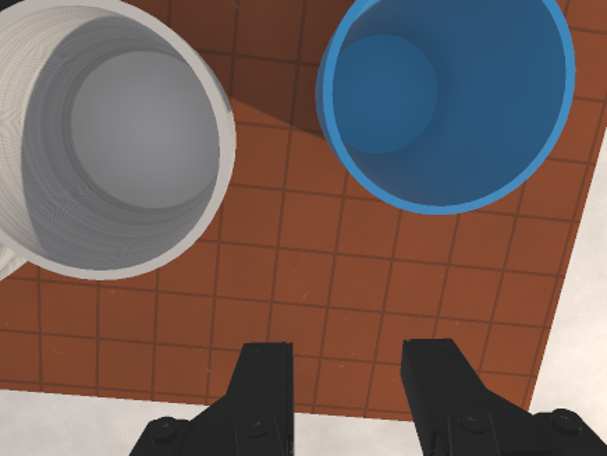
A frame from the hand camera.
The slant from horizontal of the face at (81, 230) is 87 deg.
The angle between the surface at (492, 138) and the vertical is 3 deg.
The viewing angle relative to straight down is 15 deg.
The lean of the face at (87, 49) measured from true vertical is 6 deg.
